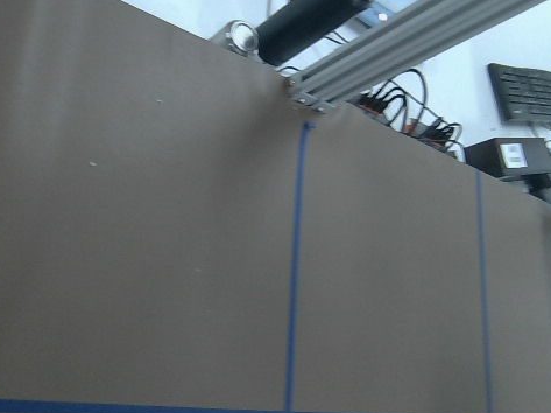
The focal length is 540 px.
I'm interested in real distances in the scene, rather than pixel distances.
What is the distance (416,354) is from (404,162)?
0.832 ft

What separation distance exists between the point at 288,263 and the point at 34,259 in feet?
0.90

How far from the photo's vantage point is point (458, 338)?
768mm

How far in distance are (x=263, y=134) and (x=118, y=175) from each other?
190 millimetres

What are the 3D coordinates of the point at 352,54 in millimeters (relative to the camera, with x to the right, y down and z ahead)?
(79, -156, 555)

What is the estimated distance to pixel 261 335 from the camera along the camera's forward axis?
1.880 feet

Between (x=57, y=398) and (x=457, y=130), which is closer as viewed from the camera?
(x=57, y=398)

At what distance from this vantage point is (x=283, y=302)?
0.60m

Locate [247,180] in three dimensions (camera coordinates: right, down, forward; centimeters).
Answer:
(-3.1, -2.9, 59.5)

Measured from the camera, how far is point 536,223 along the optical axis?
939 millimetres

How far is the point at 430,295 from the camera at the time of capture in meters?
0.75

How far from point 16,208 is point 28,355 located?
0.12 metres

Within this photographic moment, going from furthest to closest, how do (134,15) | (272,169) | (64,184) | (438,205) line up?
(438,205) → (272,169) → (134,15) → (64,184)

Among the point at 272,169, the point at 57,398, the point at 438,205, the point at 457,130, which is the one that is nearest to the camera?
the point at 57,398

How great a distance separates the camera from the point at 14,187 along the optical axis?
0.44 metres

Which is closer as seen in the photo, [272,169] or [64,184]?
[64,184]

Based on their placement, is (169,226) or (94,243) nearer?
(94,243)

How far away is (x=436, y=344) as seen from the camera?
2.419 feet

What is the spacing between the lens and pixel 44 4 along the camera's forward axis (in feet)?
1.57

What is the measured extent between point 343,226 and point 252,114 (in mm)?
176

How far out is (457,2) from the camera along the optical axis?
50.7cm

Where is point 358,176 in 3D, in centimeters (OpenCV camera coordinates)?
(10.5, -3.8, 69.5)

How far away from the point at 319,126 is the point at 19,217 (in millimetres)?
366
